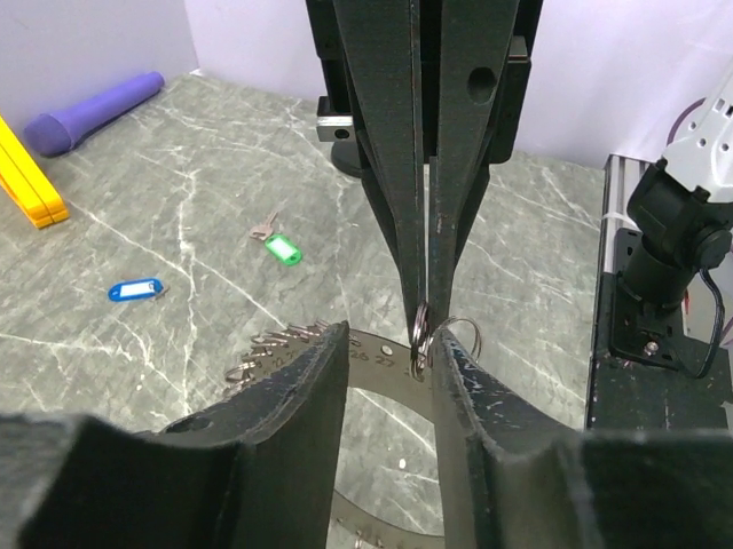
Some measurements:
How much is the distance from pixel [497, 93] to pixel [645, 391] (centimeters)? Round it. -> Straight line: 37 cm.
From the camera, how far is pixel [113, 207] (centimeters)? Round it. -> Looks like 60 cm.
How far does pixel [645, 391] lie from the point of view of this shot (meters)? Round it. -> Somewhere near 0.42 m.
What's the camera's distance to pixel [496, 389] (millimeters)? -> About 94 mm from the camera.
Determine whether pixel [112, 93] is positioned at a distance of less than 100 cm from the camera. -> yes
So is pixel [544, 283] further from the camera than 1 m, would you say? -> no
